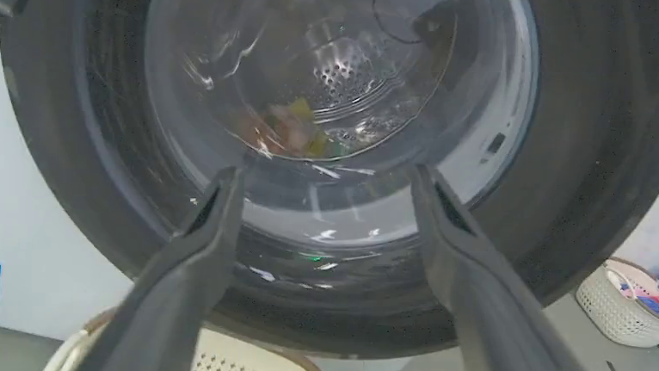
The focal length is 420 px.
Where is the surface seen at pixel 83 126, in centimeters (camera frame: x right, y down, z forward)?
(-19.9, -4.7, 33.6)

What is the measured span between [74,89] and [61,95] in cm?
1.2

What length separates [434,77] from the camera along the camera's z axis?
385 millimetres

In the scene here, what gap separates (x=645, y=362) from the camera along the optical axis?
124.3cm

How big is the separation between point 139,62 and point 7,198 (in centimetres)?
20.2

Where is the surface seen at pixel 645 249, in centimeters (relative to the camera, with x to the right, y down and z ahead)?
(106.7, 21.7, 140.4)

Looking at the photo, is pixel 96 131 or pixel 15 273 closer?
pixel 96 131

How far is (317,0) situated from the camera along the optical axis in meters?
0.354

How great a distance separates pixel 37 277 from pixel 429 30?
48.4 cm

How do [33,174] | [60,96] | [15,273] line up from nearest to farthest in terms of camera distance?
[60,96] → [33,174] → [15,273]

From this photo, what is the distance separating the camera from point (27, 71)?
1.006 ft

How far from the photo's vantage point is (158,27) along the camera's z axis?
0.337 metres

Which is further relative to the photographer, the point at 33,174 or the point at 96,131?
the point at 33,174

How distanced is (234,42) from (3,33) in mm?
172

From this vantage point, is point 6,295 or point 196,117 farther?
point 6,295

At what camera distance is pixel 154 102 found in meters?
0.368

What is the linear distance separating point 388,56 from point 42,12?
0.902 feet

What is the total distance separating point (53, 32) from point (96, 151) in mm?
98

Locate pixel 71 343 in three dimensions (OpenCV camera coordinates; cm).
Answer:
(-24.7, 15.1, 41.2)

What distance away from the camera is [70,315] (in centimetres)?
50.3

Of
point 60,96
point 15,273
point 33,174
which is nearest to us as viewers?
point 60,96

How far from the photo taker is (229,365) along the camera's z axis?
532 millimetres

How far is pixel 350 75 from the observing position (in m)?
0.391
